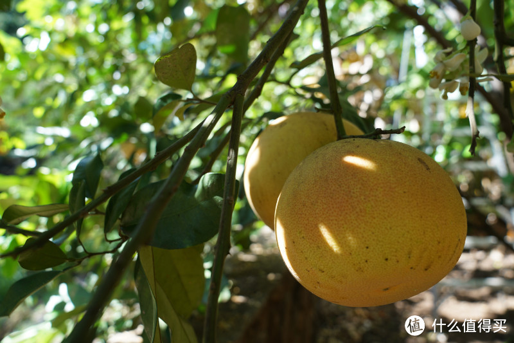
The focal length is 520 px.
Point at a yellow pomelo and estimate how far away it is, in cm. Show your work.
Pixel: (369, 222)
Edge pixels: (275, 222), (465, 223)
Size in pixels = √((465 − 275)² + (223 − 222)²) = 190 px
True size ≈ 12.8 cm
Depth = focal length × true size ÷ size in pixels = 520 × 12.8 ÷ 190 = 35.0 cm
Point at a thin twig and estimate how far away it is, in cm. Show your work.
Pixel: (376, 133)
Edge pixels: (342, 138), (405, 129)
Size in pixels = √((405 − 342)² + (138 − 129)²) = 64 px
True size ≈ 4.9 cm
Depth = focal length × true size ÷ size in pixels = 520 × 4.9 ÷ 64 = 39.8 cm
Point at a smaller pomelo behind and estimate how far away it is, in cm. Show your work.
Pixel: (284, 156)
Edge pixels: (247, 198), (323, 113)
Size in pixels = √((323 − 247)² + (198 − 113)²) = 114 px
True size ≈ 10.1 cm
Depth = focal length × true size ÷ size in pixels = 520 × 10.1 ÷ 114 = 46.1 cm
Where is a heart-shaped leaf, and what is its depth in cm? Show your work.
Pixel: (177, 67)
Edge pixels: (165, 83), (193, 46)
Size in pixels = √((193 − 165)² + (83 − 46)²) = 46 px
True size ≈ 3.9 cm
Depth = focal length × true size ÷ size in pixels = 520 × 3.9 ÷ 46 = 44.1 cm
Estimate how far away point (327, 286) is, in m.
0.355
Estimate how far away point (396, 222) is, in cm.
33.8
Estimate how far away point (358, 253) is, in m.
0.338
